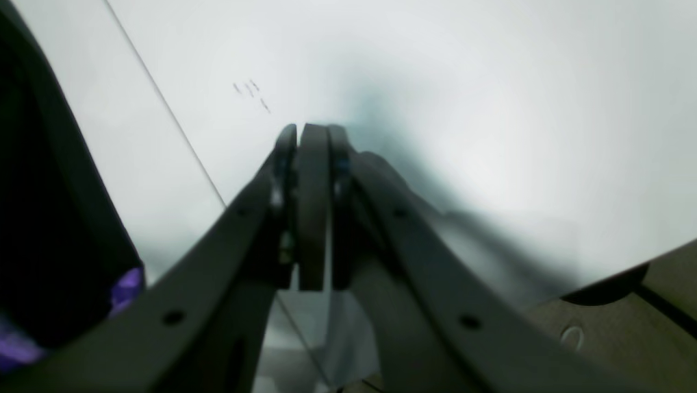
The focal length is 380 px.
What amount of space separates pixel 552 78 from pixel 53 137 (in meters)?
0.201

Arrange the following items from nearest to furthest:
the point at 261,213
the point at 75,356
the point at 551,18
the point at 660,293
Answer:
the point at 75,356, the point at 261,213, the point at 551,18, the point at 660,293

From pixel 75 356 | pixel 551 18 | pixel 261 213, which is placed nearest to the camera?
pixel 75 356

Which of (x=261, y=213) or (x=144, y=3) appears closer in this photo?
(x=261, y=213)

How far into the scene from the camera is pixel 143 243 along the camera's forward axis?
0.527ft

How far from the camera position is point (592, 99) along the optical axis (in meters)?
0.130

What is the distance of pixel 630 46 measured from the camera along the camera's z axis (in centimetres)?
12.7

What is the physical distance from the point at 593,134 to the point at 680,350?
3.143ft

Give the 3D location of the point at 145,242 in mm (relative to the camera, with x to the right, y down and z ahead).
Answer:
(-90, 20, 160)

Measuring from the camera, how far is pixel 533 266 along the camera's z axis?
5.58 inches

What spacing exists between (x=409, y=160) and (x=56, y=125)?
6.04 inches

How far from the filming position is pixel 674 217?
0.438 feet

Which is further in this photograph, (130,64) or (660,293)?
(660,293)

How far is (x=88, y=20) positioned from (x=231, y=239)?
5.45 inches

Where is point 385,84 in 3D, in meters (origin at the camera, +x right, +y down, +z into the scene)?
(0.013, -0.041, 0.137)

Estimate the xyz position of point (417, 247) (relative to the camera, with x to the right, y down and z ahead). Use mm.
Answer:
(13, 10, 75)

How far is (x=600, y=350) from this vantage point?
83.4 centimetres

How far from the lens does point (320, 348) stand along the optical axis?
15.7 centimetres

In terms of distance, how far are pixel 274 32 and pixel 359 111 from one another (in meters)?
0.044

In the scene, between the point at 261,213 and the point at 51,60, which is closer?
the point at 261,213

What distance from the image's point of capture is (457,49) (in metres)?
0.133

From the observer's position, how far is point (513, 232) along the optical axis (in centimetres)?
14.0

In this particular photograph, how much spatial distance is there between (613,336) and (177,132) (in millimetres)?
968
